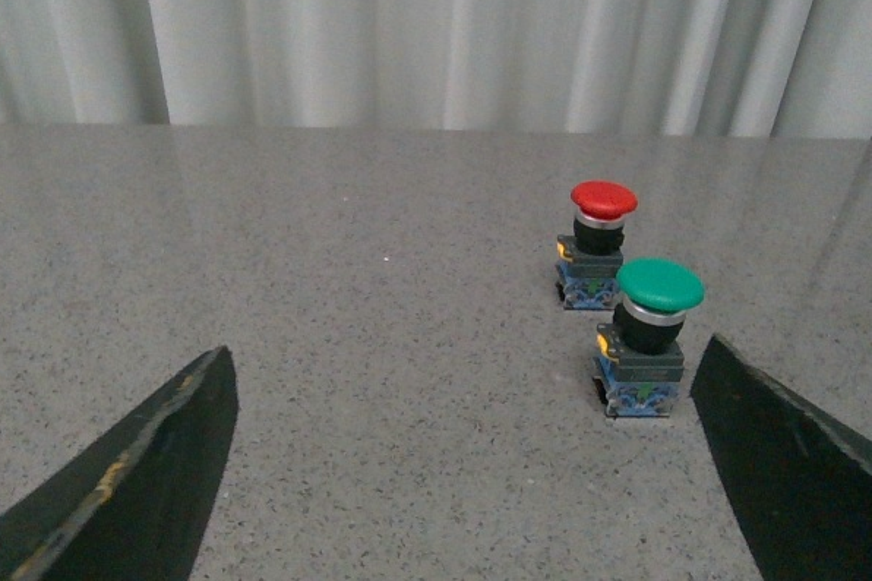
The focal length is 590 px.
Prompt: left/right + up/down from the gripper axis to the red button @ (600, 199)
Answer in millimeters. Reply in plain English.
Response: The in-plane displacement from the gripper axis to the red button @ (600, 199) amounts to 104 mm to the right and 82 mm down.

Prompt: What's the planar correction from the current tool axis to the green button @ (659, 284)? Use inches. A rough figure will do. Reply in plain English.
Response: The alignment correction needed for the green button @ (659, 284) in the gripper's own frame is 4 in to the right and 3 in down.

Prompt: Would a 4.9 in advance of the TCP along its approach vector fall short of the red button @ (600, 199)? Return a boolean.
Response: True

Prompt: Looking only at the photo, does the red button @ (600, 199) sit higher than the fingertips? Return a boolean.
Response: True.

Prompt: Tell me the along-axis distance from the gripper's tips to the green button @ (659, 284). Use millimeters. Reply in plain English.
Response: The green button @ (659, 284) lies ahead of the gripper tips, along the gripper axis, by 137 mm.

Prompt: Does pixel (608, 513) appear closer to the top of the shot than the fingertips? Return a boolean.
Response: False.

